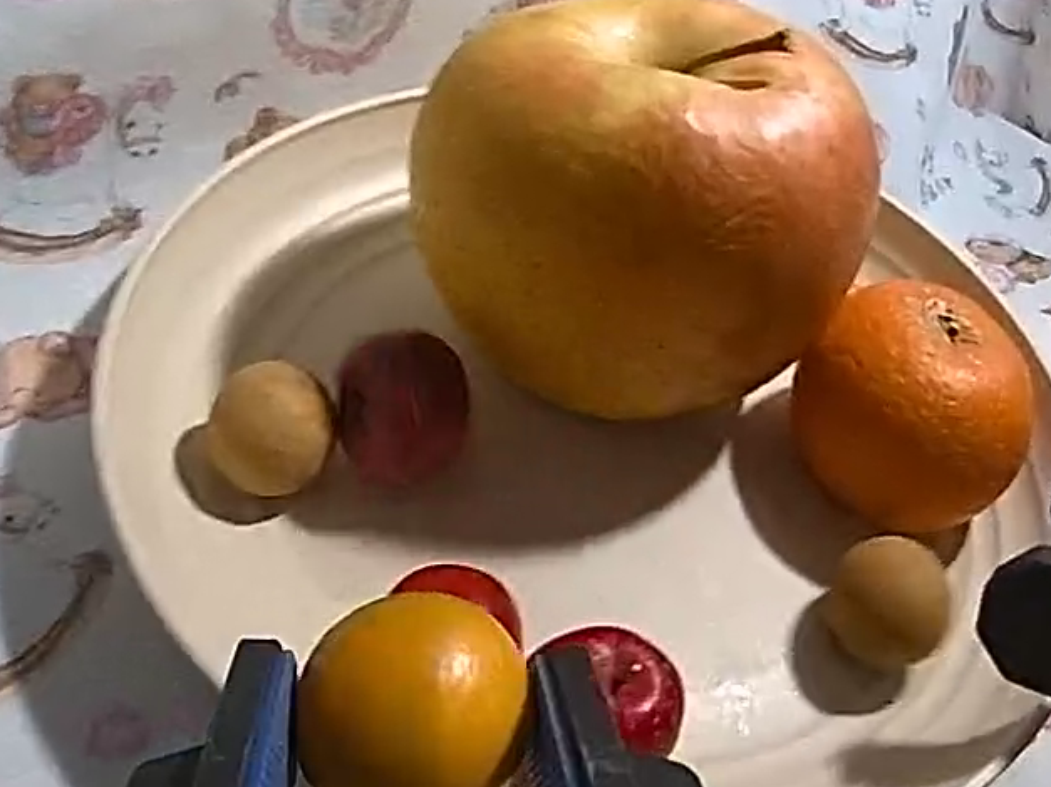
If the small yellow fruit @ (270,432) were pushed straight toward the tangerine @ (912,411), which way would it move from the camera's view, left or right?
right

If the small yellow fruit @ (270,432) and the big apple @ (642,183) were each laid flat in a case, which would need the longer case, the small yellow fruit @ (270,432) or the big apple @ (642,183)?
the big apple

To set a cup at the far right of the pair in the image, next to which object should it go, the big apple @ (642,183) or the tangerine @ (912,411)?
the tangerine

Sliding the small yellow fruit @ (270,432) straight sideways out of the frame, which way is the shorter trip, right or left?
left

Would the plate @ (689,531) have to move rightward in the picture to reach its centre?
no

